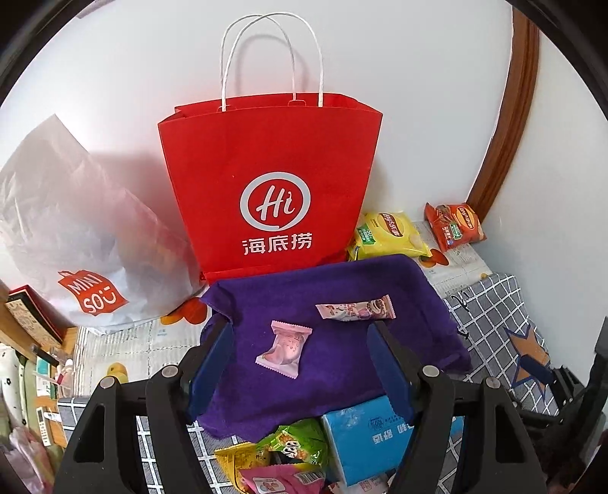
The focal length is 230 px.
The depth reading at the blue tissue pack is 17.5 cm.
